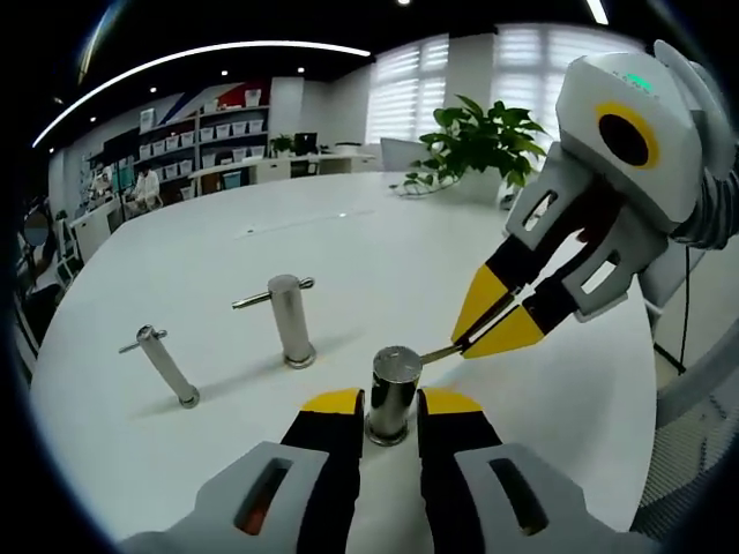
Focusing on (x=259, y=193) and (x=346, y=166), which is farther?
(x=346, y=166)

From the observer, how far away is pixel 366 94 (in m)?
3.501

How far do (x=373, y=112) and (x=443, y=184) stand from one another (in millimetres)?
3871

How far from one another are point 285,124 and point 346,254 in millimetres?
5333

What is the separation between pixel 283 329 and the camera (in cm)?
14.3

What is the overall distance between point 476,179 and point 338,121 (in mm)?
5012

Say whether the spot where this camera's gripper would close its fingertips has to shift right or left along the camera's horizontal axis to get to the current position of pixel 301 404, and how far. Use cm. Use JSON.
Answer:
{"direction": "left", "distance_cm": 5.6}

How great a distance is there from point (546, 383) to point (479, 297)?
113mm

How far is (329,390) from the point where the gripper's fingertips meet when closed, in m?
0.052

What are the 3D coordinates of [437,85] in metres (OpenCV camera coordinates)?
(0.695, -2.615, 2.414)

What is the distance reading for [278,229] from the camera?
391 mm

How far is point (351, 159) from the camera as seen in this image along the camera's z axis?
2780 mm

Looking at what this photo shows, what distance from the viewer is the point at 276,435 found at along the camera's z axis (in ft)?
0.368

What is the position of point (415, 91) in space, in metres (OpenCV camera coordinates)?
(0.439, -2.762, 2.723)

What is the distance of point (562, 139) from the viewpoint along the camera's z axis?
0.081 metres

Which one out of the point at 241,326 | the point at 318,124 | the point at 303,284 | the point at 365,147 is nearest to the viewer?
the point at 303,284

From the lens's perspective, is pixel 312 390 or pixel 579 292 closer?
pixel 579 292

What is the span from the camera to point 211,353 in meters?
0.154

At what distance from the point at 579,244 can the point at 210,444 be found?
79.2 cm

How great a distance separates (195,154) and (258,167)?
2.560 meters

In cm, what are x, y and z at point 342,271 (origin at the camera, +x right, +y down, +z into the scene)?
(-4.9, -1.2, 27.9)

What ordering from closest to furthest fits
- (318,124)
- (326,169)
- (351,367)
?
(351,367) → (326,169) → (318,124)

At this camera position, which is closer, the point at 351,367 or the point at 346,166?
the point at 351,367

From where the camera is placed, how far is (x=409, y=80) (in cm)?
272.0

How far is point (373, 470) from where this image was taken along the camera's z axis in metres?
0.103

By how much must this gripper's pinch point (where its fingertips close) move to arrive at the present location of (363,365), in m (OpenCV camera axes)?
(-0.019, 0.001, 0.052)

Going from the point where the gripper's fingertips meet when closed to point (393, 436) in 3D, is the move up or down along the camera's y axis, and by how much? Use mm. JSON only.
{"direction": "down", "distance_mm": 27}
